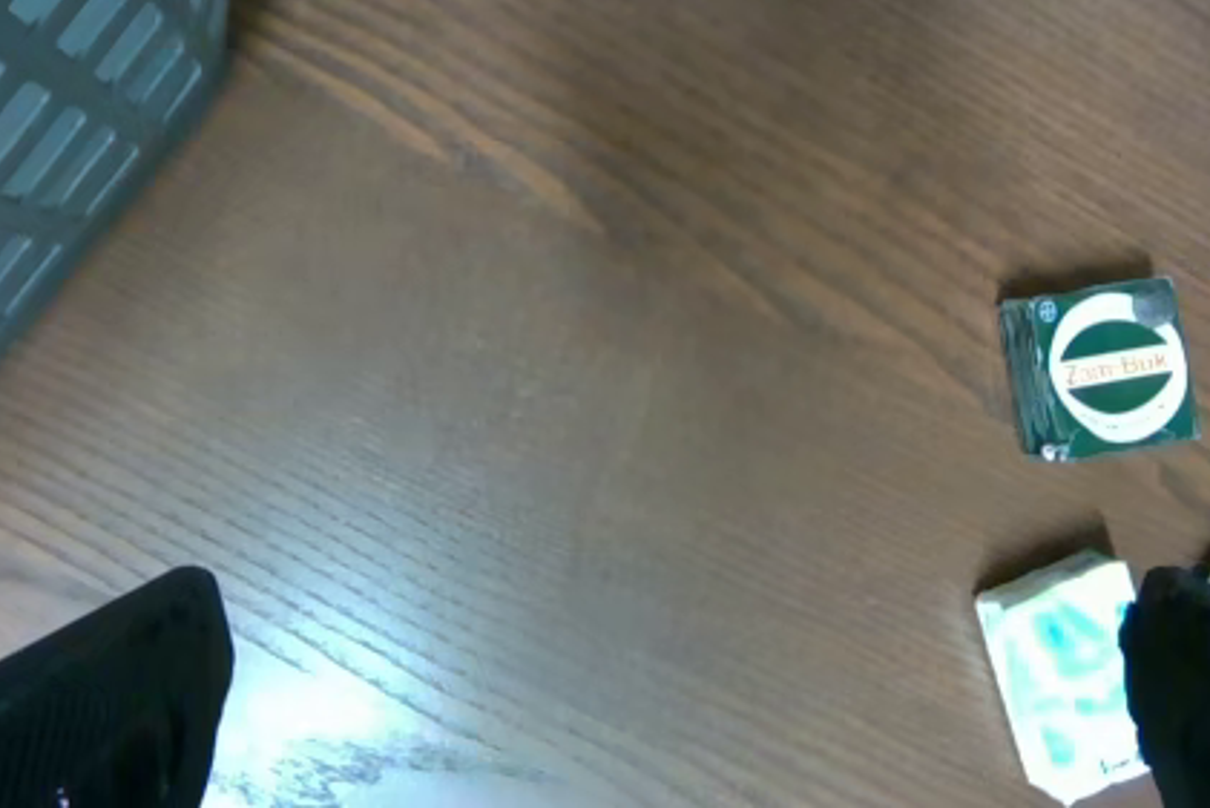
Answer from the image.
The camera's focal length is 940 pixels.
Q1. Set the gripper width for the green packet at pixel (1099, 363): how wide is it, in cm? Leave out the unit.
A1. 6.6

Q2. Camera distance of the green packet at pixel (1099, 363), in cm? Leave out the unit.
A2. 34.5

